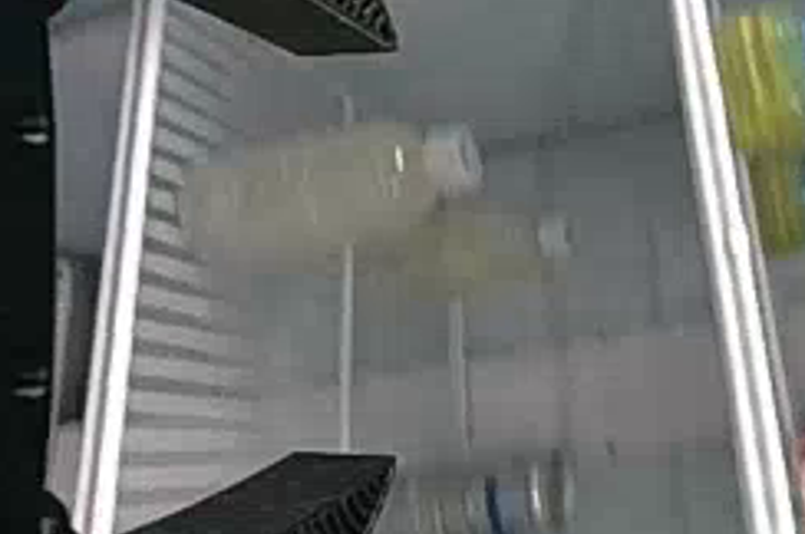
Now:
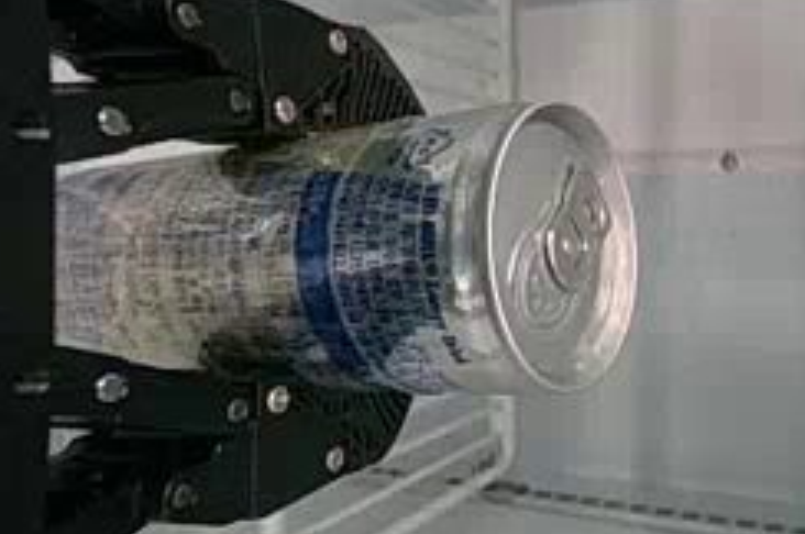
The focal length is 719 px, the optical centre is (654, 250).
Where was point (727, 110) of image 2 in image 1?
[606, 414]
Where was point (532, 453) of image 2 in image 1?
out of view
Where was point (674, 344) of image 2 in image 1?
out of view
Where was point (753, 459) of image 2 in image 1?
out of view
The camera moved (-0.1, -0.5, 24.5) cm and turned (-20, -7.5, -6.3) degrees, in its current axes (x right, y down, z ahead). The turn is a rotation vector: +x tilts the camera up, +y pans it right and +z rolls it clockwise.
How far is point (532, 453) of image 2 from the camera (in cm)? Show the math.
Match in image 1: out of view, so can't triangulate
Depth ≈ 43.0 cm
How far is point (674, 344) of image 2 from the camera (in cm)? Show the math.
Match in image 1: out of view, so can't triangulate
Depth ≈ 40.3 cm
